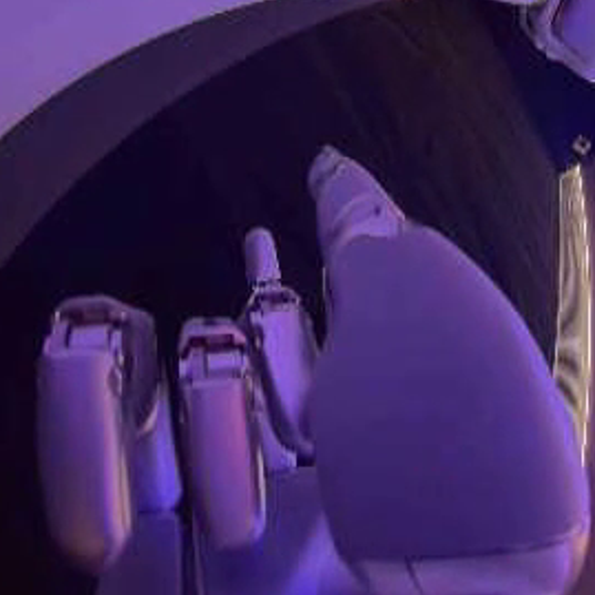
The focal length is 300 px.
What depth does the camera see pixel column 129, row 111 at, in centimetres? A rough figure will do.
22 centimetres
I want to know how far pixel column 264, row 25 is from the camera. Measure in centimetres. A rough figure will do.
29 centimetres
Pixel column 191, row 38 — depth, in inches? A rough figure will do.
9 inches
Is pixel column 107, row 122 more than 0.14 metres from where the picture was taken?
Yes
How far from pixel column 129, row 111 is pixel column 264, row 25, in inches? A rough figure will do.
7 inches
